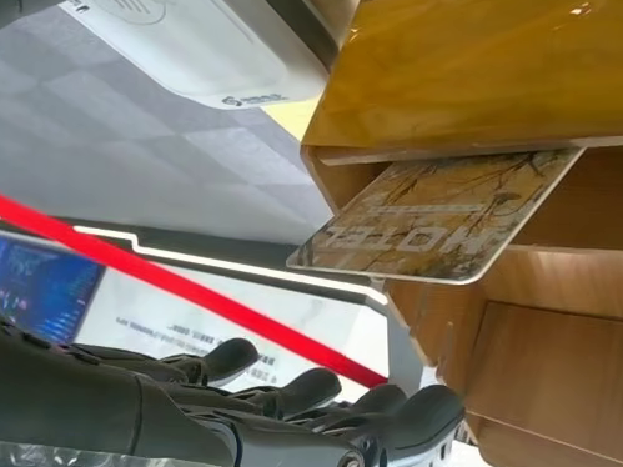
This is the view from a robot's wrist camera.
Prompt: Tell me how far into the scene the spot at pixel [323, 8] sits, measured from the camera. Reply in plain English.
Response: 205 millimetres or so.

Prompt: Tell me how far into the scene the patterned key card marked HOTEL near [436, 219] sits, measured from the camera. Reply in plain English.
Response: 112 millimetres or so.

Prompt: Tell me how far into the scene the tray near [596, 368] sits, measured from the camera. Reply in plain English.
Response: 200 millimetres or so.

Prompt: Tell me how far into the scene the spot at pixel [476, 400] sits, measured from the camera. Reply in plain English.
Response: 224 millimetres or so.

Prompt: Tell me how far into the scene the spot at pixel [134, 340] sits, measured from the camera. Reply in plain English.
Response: 4579 millimetres or so.

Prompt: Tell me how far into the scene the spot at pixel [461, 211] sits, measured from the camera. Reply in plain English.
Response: 110 millimetres or so.

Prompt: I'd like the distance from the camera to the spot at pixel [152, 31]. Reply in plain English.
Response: Close to 207 millimetres.

